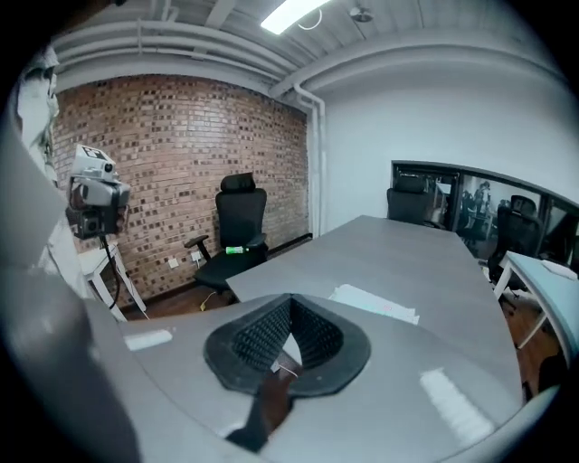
Operator: Find a brick wall and give the pixel. If something is missing from the image, reply null.
Robot: (181, 153)
Operator: Quick one: depth of the surface at (341, 143)? Use millimeters. Roughly is fine. Spell it out.
Robot: one thousand seven hundred twenty-five millimetres
Operator: How far into the scene is the surface at (363, 203), counting from the camera? Use millimeters. Roughly is fine. Spell it out.
Robot: one thousand seven hundred fifty-seven millimetres
